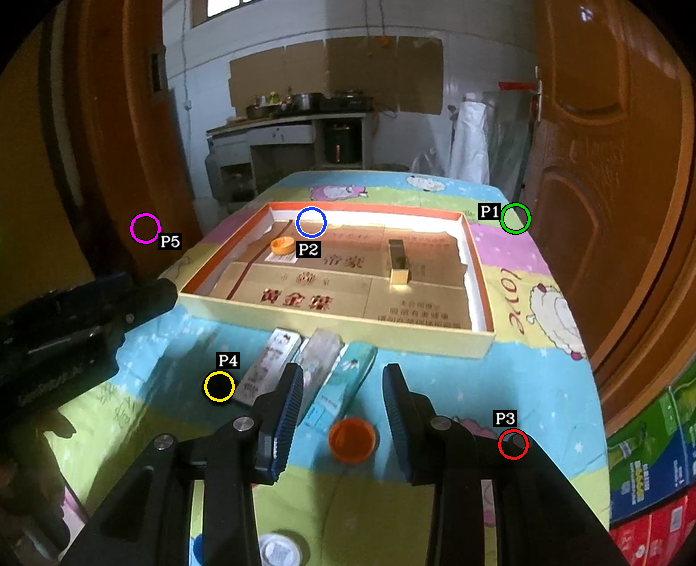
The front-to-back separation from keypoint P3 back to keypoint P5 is 248 mm.
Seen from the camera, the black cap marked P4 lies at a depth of 189 mm.
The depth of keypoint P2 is 417 mm.
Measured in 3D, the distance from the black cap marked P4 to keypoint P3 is 201 mm.
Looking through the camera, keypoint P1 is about 445 mm away.
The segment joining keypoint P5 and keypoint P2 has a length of 254 mm.
